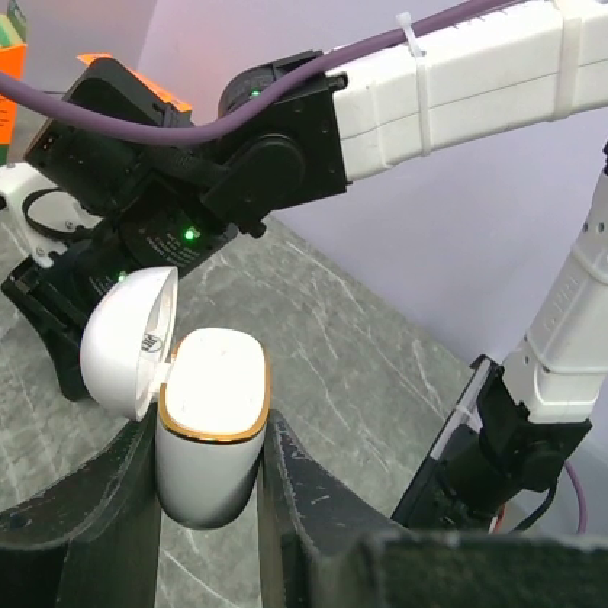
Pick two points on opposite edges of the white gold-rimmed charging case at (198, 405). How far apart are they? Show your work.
Actual span ≈ 5.1 cm
Edge pixels: (120, 282), (252, 489)
Span in pixels = sqrt((252 - 120)^2 + (489 - 282)^2) = 246 px
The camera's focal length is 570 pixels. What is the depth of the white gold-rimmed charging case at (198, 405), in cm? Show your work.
Depth = focal length * actual span / span in pixels = 570 * 5.1 / 246 = 11.8 cm
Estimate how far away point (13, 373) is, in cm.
45.3
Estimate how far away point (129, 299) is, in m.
0.115
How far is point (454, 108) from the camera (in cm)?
28.5
